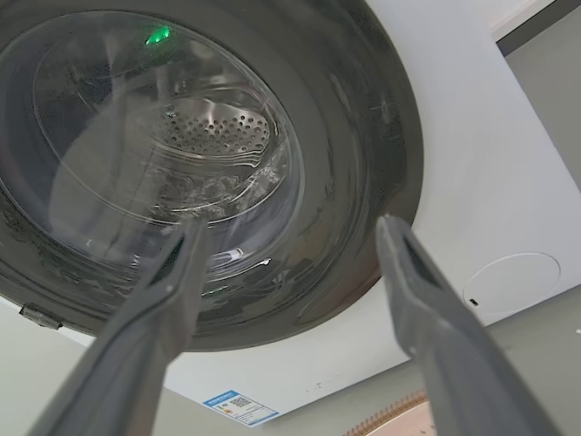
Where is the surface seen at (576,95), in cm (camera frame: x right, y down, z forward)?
(50.8, -21.9, 75.1)

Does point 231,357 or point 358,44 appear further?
point 231,357

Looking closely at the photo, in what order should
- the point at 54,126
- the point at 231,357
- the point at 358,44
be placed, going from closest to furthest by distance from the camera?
1. the point at 358,44
2. the point at 54,126
3. the point at 231,357

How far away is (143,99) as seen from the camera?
1.362 feet

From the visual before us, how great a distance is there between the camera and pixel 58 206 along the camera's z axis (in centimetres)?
47.1

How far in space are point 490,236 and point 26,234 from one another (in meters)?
0.51

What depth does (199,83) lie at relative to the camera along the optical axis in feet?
1.31

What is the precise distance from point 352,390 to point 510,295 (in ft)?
1.01

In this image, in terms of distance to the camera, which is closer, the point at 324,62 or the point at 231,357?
the point at 324,62

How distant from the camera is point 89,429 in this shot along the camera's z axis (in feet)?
0.21

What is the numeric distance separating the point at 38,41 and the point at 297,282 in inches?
13.06

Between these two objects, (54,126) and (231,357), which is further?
(231,357)

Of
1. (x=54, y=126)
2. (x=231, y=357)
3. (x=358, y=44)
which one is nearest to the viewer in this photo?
(x=358, y=44)

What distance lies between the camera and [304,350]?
619 mm

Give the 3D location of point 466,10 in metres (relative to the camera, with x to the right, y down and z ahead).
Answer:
(0.134, -0.159, 0.321)

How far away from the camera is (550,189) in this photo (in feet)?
1.44

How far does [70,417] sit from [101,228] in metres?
0.48

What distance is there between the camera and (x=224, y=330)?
0.53 meters

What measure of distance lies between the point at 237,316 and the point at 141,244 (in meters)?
0.14

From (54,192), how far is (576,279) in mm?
630

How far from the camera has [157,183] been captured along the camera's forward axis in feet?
1.60

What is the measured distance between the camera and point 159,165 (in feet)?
1.55

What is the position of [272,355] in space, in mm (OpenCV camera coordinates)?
(-28, 198, 626)
